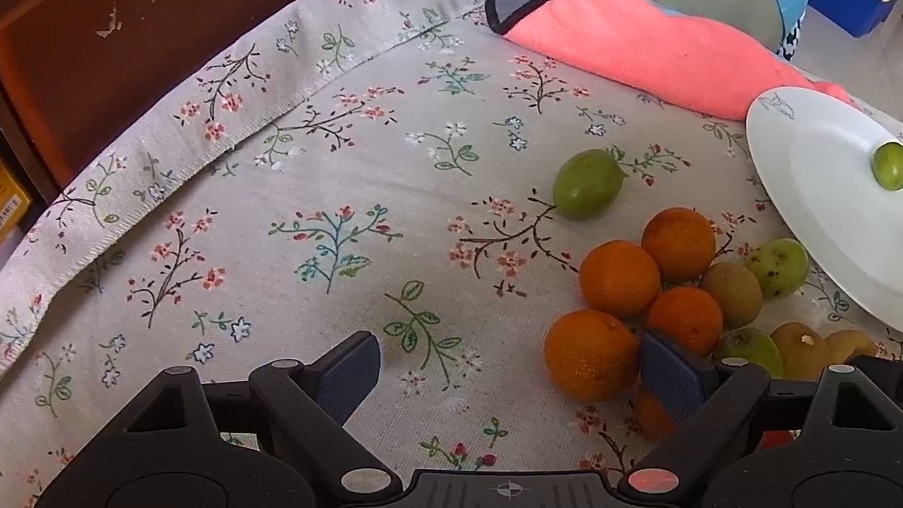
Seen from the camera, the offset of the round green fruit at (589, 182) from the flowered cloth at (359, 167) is 107 mm to the right, 9 mm down and 16 mm back.
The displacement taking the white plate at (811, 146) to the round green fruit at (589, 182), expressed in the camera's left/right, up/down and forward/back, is 167 mm to the left, 33 mm down and 71 mm back.
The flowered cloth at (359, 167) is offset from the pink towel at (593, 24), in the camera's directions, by 126 mm to the left, 103 mm down and 74 mm back.
